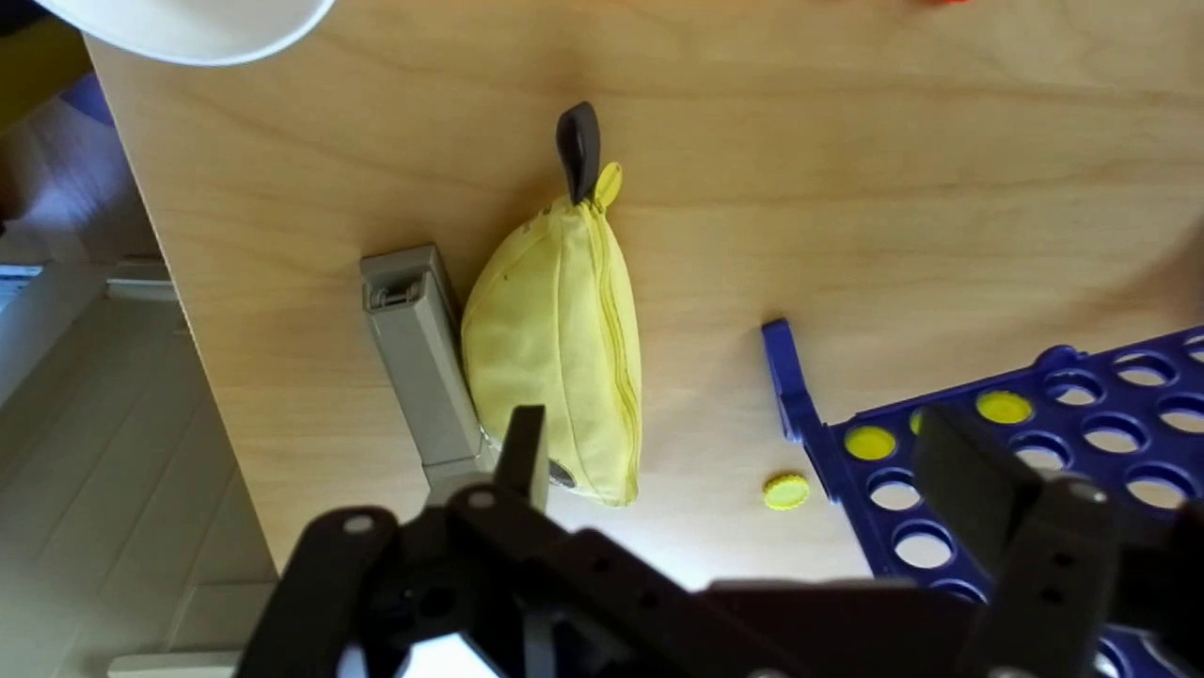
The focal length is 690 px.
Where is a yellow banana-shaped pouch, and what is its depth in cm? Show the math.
Position in the image: (555, 340)
Edges: (463, 319), (633, 301)
Size in pixels = sqrt((633 - 463)^2 + (319 - 301)^2) = 171 px
Physical size ≈ 8.4 cm
Depth = focal length * physical size / size in pixels = 690 * 8.4 / 171 = 33.9 cm
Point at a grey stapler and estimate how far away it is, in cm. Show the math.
Position in the image: (423, 357)
Edges: (392, 383), (459, 363)
Size in pixels = sqrt((459 - 392)^2 + (383 - 363)^2) = 70 px
Physical size ≈ 3.3 cm
Depth = focal length * physical size / size in pixels = 690 * 3.3 / 70 = 32.5 cm
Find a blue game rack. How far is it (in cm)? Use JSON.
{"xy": [819, 451], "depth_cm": 36.4}
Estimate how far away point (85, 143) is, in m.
1.02
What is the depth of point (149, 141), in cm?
29.3
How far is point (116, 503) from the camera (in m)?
0.81
